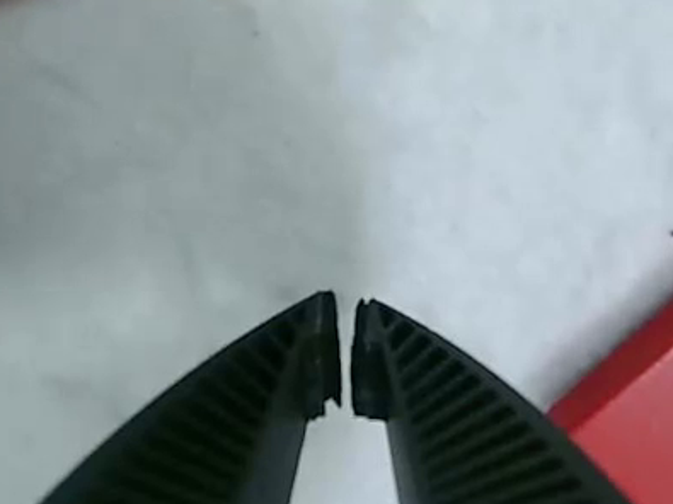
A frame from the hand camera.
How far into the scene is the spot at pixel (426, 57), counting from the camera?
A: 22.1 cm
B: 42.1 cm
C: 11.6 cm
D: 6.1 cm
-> C: 11.6 cm
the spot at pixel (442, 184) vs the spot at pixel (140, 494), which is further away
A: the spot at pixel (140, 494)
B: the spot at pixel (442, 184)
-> B: the spot at pixel (442, 184)
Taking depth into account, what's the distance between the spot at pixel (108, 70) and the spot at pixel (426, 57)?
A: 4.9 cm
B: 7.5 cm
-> A: 4.9 cm
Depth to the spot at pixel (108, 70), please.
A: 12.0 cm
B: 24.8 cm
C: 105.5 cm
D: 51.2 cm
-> A: 12.0 cm
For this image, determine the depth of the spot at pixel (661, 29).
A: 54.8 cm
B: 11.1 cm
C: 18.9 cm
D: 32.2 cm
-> B: 11.1 cm
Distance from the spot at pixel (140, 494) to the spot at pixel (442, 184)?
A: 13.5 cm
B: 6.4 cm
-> B: 6.4 cm
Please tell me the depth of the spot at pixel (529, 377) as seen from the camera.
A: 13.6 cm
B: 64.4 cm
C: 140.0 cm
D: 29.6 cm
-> A: 13.6 cm
